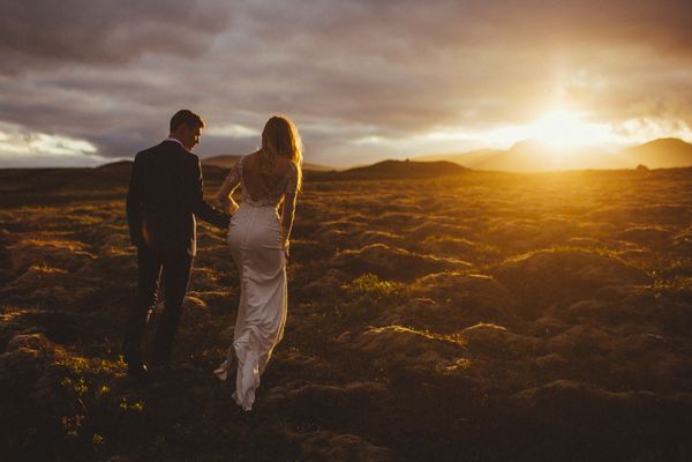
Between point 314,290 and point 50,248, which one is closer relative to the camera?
point 314,290

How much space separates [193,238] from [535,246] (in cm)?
1729

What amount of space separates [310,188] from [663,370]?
54266mm

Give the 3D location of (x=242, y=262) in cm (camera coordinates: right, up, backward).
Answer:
(-187, -57, -927)

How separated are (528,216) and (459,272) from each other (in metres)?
16.2

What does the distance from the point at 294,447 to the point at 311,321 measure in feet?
19.0

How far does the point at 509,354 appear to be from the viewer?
10680 mm

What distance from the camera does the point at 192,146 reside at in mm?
9000

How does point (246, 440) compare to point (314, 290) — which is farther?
point (314, 290)

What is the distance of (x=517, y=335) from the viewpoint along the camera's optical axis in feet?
37.3

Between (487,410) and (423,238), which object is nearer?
(487,410)

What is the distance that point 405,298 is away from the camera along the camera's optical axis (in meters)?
14.4

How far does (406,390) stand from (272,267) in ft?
10.6

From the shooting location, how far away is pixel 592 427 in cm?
778

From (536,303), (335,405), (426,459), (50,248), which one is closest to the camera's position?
(426,459)

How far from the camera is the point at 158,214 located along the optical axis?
8.74m

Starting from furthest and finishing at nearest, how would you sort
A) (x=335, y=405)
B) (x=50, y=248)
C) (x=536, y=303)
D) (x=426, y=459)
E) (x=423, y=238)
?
(x=423, y=238)
(x=50, y=248)
(x=536, y=303)
(x=335, y=405)
(x=426, y=459)

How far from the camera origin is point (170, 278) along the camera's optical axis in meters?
9.05

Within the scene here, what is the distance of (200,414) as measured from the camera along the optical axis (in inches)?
326

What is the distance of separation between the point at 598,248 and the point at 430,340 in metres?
12.3

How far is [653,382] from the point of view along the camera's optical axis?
365 inches

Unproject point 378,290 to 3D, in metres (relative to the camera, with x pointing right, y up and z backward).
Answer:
(0.98, -1.78, -15.33)

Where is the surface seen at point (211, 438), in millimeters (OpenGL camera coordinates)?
(-2011, -3098, -7668)
